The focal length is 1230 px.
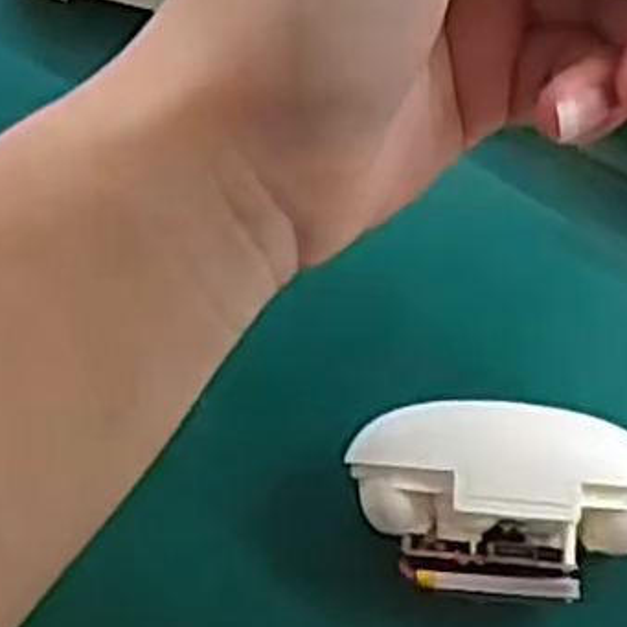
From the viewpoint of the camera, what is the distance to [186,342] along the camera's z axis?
211 millimetres

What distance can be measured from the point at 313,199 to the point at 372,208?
0.059 feet

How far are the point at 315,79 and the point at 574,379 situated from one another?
0.445 ft

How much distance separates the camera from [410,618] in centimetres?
27.9

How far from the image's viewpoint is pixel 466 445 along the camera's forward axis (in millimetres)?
265

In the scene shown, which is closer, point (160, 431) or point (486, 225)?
point (160, 431)

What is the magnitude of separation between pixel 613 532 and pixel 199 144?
0.435 feet

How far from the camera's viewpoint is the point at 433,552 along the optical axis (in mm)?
264

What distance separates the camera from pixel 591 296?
0.30m

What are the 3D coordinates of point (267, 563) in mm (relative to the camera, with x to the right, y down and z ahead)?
(-10, 54, 274)

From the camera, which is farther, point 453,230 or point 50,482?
point 453,230

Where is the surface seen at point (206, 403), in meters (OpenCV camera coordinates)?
(-0.024, 0.020, 0.274)

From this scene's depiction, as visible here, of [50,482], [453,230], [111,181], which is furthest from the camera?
[453,230]

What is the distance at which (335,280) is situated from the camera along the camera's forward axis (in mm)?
288

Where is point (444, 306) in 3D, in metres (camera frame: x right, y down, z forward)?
(0.031, -0.002, 0.293)

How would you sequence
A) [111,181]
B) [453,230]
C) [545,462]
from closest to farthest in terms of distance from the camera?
[111,181]
[545,462]
[453,230]

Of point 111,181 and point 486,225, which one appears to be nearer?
point 111,181

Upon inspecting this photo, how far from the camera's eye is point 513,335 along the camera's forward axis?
295 mm

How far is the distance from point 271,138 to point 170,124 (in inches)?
0.63

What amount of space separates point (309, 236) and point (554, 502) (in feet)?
0.28

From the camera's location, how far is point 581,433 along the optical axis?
26.9cm

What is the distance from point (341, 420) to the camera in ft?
0.93

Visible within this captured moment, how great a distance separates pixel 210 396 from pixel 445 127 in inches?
3.24
